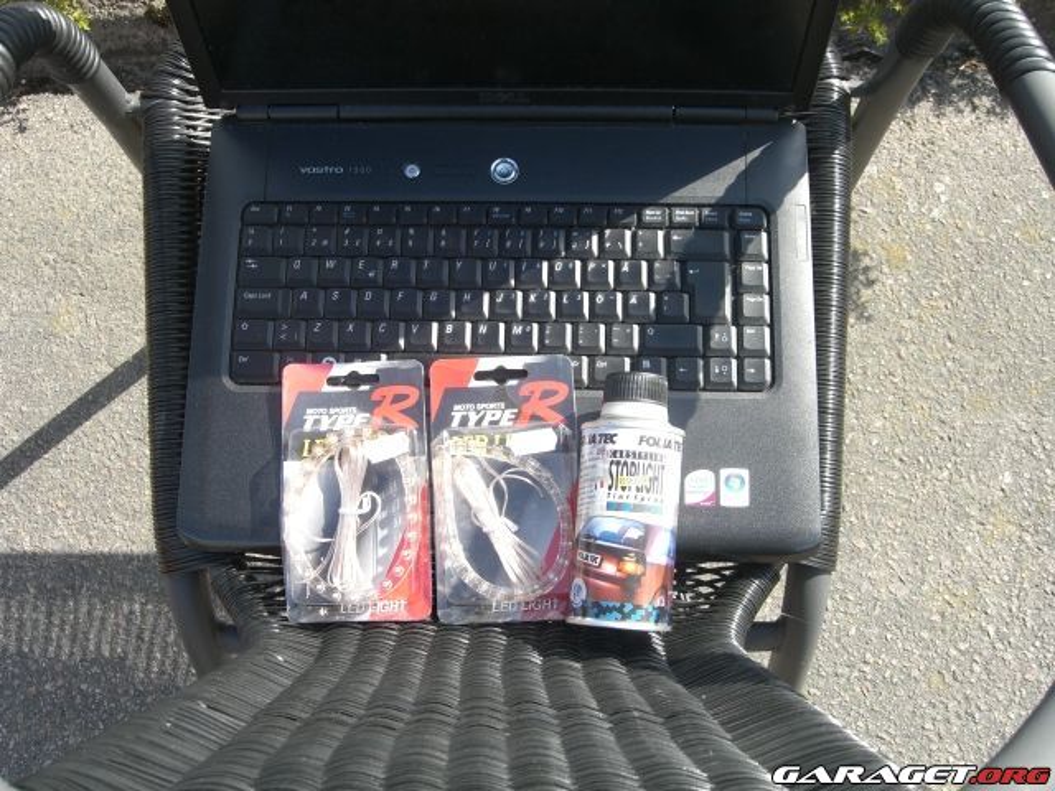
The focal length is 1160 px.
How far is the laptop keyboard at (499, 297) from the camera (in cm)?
66.7
